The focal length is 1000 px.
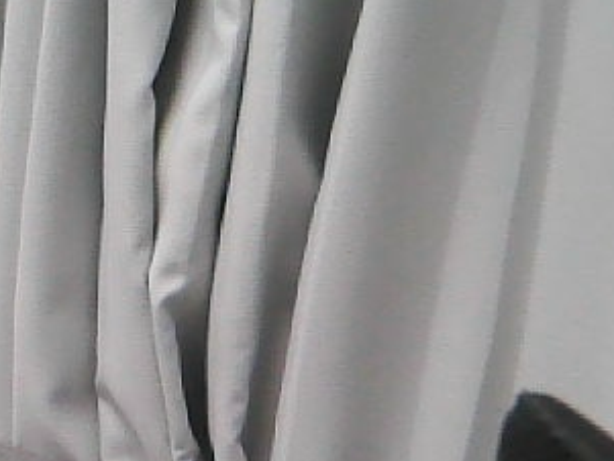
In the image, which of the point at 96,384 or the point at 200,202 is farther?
the point at 96,384

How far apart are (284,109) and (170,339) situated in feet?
0.506

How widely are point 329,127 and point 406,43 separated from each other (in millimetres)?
69

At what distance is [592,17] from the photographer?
1.901ft

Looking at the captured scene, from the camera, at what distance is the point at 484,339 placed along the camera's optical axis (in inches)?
23.56

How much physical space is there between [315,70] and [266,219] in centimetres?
9.1

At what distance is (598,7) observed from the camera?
578 mm

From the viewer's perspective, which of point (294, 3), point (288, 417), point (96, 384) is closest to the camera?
point (294, 3)

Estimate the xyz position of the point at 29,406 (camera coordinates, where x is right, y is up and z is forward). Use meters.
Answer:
(-0.182, -0.117, 0.647)

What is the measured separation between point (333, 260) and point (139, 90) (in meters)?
0.151

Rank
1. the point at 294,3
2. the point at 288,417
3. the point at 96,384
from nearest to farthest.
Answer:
the point at 294,3 → the point at 288,417 → the point at 96,384

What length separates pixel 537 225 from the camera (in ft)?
1.964

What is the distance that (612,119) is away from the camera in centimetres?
57.6

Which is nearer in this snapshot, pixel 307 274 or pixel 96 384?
pixel 307 274

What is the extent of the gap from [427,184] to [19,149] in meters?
0.256

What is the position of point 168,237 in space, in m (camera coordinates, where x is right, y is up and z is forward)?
(-0.082, -0.004, 0.588)

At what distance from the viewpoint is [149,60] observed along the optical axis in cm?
58.1

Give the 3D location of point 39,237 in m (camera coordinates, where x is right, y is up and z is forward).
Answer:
(-0.169, -0.005, 0.620)

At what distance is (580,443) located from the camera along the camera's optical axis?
10.5cm

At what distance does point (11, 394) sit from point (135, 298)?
0.407ft

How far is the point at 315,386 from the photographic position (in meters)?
0.591

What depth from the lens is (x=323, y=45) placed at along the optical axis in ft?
1.897
